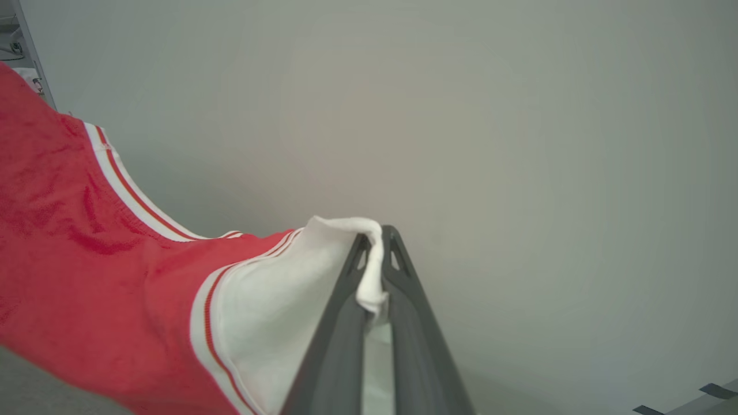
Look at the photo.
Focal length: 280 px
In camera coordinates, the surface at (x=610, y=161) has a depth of 26 centimeters.
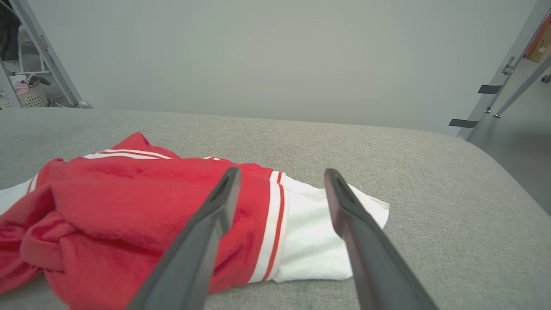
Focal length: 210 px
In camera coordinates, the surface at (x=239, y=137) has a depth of 33 centimeters.
